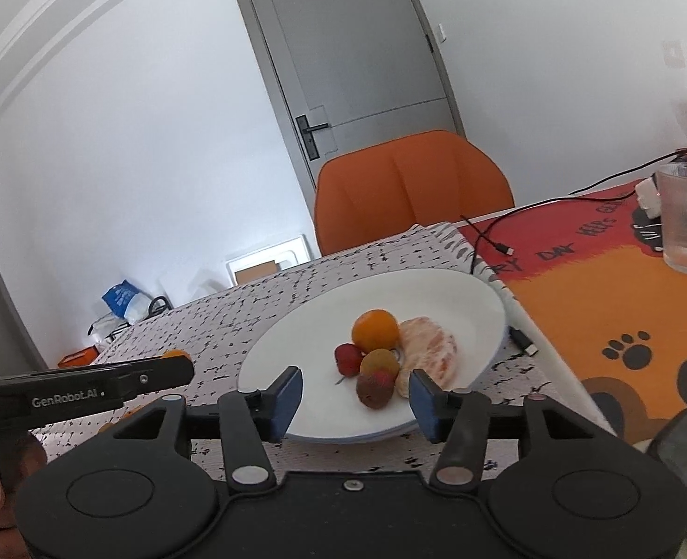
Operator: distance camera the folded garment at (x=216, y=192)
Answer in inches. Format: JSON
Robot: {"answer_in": null}
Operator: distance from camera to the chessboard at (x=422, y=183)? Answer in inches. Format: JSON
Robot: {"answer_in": null}
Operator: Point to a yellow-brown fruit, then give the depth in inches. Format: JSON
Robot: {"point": [380, 363], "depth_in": 9.2}
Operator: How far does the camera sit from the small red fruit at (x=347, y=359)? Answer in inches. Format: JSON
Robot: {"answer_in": 10.0}
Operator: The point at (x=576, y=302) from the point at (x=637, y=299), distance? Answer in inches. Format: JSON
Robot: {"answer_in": 2.4}
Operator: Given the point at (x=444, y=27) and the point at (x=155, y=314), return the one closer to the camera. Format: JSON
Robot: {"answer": "point at (x=444, y=27)"}
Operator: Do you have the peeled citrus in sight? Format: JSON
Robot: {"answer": true}
